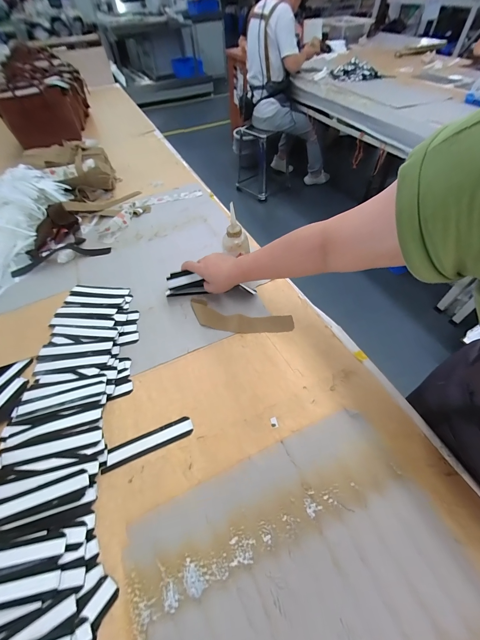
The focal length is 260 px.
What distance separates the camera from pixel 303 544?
326 millimetres

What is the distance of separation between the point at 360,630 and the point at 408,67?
2.552 meters

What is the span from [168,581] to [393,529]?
281 mm

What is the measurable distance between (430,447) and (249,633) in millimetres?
321

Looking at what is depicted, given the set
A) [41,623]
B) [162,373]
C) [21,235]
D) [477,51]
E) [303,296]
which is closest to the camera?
[41,623]

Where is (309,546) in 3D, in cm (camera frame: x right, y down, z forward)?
(8.6, 27.9, 32.5)

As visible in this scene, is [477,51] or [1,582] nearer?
[1,582]

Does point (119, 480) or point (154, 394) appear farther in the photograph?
point (154, 394)

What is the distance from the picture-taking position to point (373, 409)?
41.0 centimetres

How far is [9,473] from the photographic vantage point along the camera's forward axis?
37.5 centimetres

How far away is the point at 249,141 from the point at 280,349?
94.61 inches

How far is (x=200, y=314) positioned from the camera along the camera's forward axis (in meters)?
0.541

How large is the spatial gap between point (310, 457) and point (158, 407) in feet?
0.816

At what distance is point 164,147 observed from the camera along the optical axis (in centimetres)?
114.5

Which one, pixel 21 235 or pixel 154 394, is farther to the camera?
pixel 21 235

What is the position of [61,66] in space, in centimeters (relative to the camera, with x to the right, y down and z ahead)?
(-89.2, -126.5, 131.4)

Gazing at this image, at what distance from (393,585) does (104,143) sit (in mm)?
1595

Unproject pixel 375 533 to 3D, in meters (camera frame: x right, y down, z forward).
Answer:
(0.169, 0.266, 0.329)

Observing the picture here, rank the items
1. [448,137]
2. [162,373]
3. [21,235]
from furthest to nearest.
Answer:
[21,235], [162,373], [448,137]

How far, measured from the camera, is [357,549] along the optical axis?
0.321 metres

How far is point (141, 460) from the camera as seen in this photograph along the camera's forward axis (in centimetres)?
38.9

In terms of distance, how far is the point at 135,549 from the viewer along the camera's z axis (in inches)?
12.86

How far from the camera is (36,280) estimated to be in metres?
0.651
